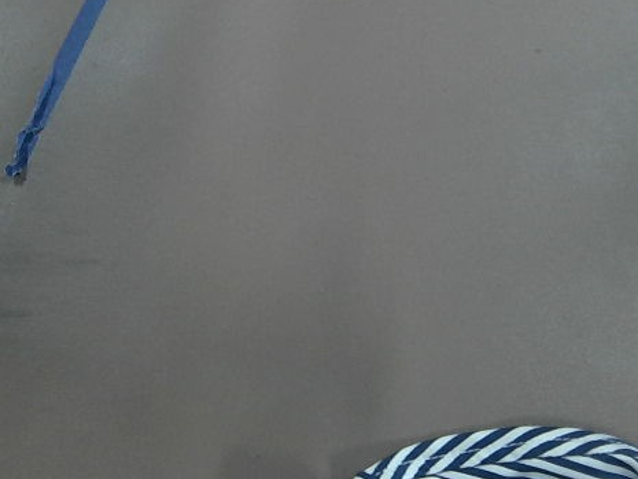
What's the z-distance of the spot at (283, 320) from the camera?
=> 25.0cm
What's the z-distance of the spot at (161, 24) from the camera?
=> 30.4cm
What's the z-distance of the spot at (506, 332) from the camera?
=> 25.3cm
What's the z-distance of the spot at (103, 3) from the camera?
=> 30.8cm
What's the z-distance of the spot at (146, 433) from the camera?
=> 23.1cm
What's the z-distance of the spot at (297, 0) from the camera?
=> 31.3cm
